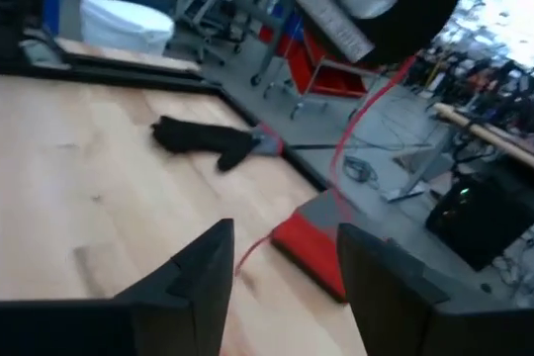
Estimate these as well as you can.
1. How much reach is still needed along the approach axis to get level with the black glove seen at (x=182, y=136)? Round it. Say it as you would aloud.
Thirty-five centimetres
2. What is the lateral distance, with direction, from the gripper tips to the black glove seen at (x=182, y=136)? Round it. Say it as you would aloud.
Twelve centimetres to the left
